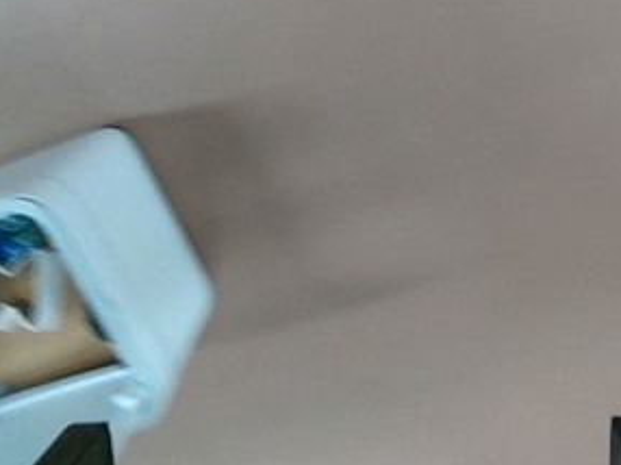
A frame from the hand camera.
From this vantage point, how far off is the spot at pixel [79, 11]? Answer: Approximately 51.3 centimetres.
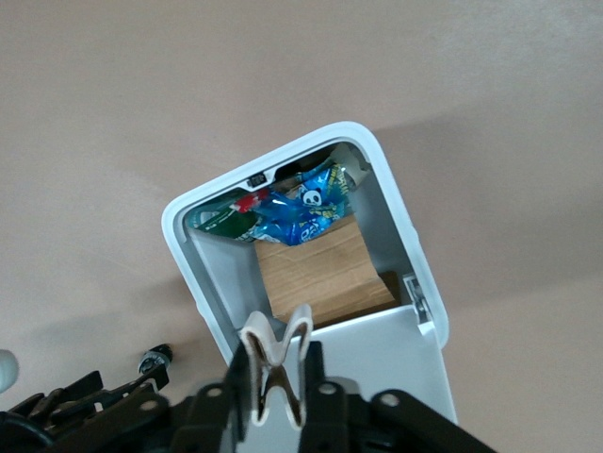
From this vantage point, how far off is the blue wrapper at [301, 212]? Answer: Approximately 24.3 centimetres.
